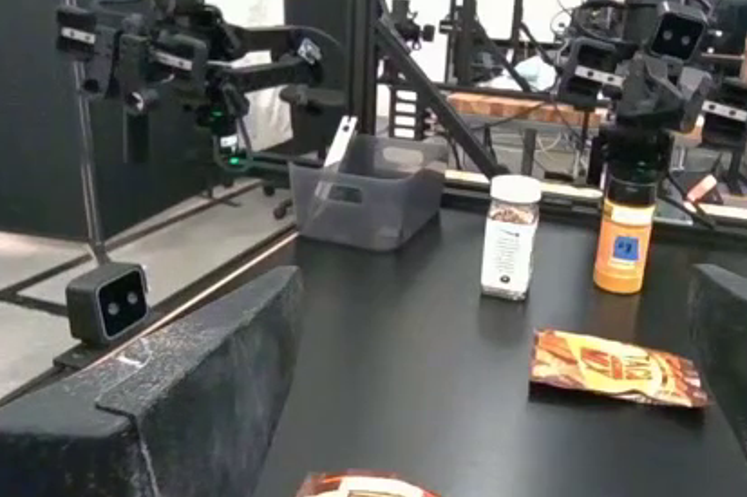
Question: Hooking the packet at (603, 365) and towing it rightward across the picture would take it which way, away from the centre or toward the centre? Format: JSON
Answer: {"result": "away from the centre"}

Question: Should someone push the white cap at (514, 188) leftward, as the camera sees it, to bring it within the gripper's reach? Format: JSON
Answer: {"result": "yes"}

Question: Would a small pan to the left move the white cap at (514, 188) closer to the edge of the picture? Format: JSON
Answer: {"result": "yes"}

